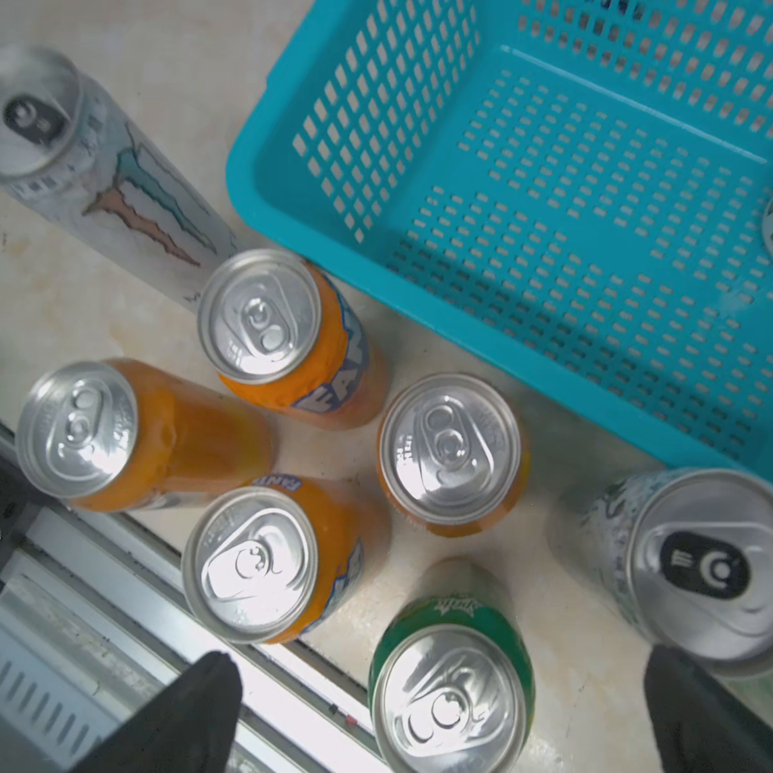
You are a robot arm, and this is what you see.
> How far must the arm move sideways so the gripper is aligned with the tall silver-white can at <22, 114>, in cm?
I'd say 16.7 cm left.
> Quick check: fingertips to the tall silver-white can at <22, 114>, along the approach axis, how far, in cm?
That'd be 13.5 cm.
